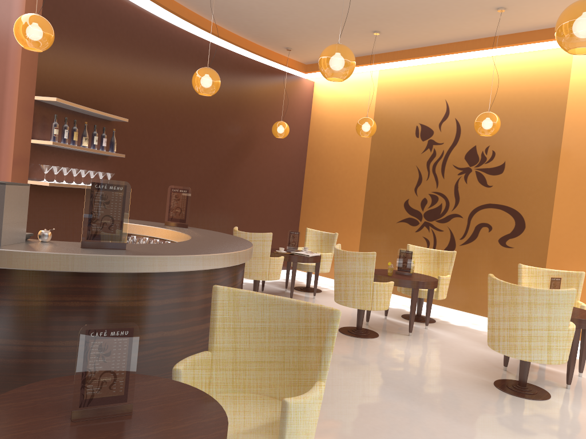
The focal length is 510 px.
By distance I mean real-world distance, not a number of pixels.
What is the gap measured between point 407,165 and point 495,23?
2551mm

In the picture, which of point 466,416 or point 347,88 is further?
point 347,88

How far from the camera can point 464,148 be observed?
7638 mm

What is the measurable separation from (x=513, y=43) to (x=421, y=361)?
14.5ft

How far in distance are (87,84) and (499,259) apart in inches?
232

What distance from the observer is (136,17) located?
21.7 feet

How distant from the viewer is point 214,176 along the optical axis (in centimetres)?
830

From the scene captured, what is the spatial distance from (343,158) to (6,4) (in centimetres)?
560

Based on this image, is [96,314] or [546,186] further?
[546,186]

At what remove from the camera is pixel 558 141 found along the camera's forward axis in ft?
22.0

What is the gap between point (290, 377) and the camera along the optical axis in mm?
2639

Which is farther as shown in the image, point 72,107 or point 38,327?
point 72,107

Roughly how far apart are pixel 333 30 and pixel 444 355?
4754 millimetres

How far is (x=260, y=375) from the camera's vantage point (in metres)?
2.72

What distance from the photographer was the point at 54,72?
5435 mm

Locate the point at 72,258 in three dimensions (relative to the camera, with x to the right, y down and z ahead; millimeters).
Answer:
(-1185, 211, 2725)

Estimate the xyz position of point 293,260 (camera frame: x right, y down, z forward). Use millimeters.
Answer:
(12, 594, 7367)

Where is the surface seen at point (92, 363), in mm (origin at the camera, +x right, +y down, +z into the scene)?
(-702, 504, 1777)

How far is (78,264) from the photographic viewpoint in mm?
2738

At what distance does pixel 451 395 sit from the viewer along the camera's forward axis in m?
4.29

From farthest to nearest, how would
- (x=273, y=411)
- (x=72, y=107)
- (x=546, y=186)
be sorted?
(x=546, y=186)
(x=72, y=107)
(x=273, y=411)

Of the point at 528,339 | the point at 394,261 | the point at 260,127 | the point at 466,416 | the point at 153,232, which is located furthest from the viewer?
the point at 260,127

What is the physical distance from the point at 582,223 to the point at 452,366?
113 inches
